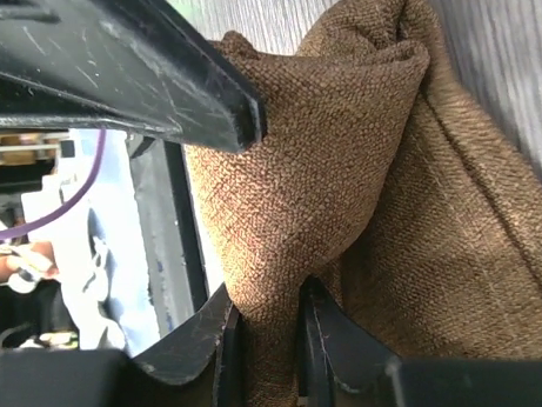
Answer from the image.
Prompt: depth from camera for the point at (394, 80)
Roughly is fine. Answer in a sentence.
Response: The point at (394, 80) appears at a camera distance of 98 mm.

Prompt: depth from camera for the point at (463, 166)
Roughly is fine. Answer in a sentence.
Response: The point at (463, 166) appears at a camera distance of 101 mm.

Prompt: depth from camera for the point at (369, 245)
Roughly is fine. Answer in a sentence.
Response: The point at (369, 245) appears at a camera distance of 128 mm.

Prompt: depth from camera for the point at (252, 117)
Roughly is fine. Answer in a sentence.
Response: The point at (252, 117) appears at a camera distance of 77 mm.

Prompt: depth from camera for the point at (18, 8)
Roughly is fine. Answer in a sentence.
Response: The point at (18, 8) appears at a camera distance of 75 mm.

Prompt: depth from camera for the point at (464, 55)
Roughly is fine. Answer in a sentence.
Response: The point at (464, 55) appears at a camera distance of 99 mm.

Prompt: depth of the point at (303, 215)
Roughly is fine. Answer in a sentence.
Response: The camera is separated from the point at (303, 215) by 101 mm.

